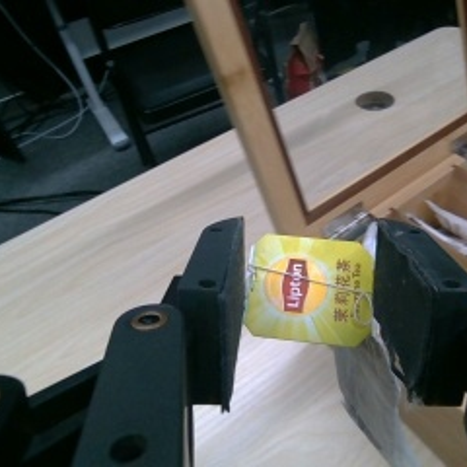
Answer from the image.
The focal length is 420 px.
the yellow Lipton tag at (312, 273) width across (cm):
3
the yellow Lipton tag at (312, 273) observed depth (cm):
11
